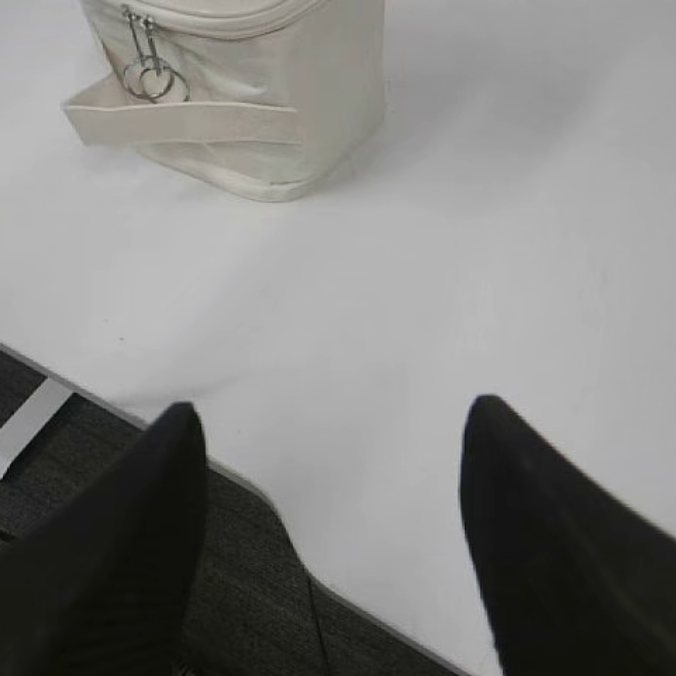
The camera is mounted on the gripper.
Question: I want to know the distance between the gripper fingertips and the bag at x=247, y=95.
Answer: ~11.7 in.

